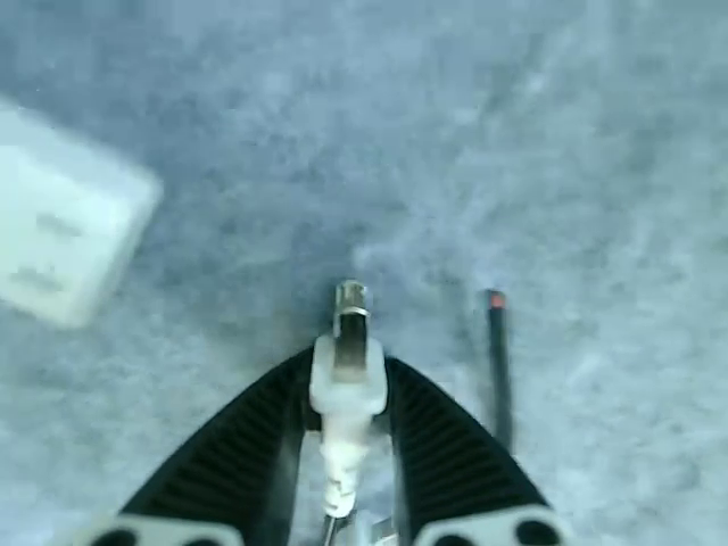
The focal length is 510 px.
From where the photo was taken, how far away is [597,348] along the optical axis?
11.5 centimetres

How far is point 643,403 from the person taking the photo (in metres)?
0.122

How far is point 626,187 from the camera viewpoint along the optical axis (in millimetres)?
97

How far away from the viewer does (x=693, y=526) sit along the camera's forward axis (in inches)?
5.62

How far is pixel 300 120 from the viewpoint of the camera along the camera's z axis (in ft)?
0.305

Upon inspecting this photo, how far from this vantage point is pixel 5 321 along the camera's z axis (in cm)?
11.9

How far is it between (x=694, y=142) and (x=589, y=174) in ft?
0.060

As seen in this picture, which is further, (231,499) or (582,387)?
(582,387)

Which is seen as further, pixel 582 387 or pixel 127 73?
pixel 582 387

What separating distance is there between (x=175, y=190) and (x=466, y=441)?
0.074 meters

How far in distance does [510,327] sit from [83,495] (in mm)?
131

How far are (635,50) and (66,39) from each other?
0.096m

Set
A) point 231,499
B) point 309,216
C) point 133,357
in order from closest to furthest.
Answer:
1. point 231,499
2. point 309,216
3. point 133,357

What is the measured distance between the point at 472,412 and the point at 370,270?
1.83 inches

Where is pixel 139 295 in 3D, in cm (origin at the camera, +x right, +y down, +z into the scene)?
(-5.3, 0.5, 11.4)

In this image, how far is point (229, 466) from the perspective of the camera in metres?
0.088

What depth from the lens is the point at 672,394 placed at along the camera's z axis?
0.120 meters

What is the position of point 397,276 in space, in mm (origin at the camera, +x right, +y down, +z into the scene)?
(4, 1, 109)

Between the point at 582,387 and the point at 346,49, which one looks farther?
the point at 582,387

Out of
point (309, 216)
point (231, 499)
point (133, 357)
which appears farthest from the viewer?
point (133, 357)

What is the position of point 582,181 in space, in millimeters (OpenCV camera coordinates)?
(38, -17, 96)

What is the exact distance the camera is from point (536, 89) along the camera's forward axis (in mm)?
89

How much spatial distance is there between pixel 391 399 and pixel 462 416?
0.016 metres
